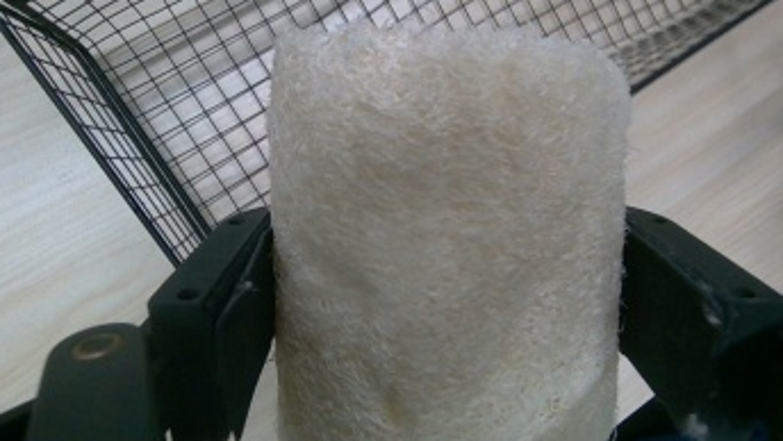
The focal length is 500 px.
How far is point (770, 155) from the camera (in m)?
0.353
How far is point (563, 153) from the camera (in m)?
0.071
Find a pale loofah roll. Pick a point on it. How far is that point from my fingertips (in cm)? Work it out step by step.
Where the fingertips would meet: pixel (436, 239), depth ~ 11.4 cm
Pale loofah roll: pixel (449, 132), depth ~ 6.7 cm
Forward = object depth - fingertip depth = 6.7 - 11.4 = -4.7 cm
Right of the fingertips ~ -0.2 cm
Down from the fingertips ~ -1.8 cm
Straight-line distance = sqrt(forward**2 + right**2 + down**2) = sqrt((-4.7)**2 + (-0.2)**2 + (-1.8)**2) = 5.0 cm
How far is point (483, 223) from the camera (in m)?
0.070
